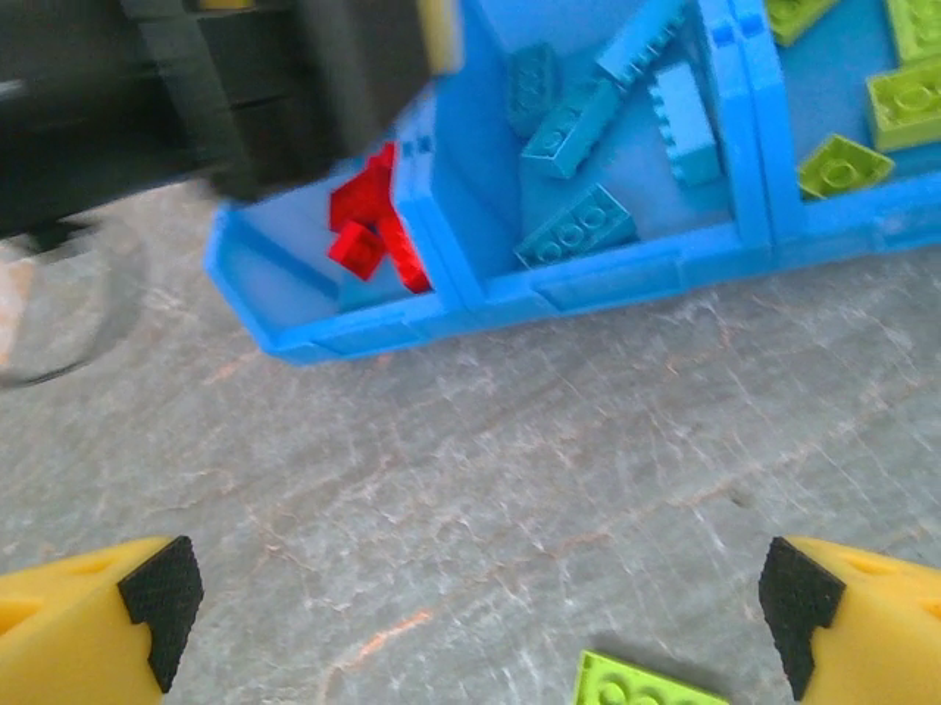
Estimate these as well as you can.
Query: Would a person carrying the blue tray at 468,199 over to the longer light blue brick at 684,125 have to move it toward the right or the left side of the photo?
Result: Right
Query: Should the gripper go up or down in the frame to approach the longer light blue brick at 684,125?
Result: Up
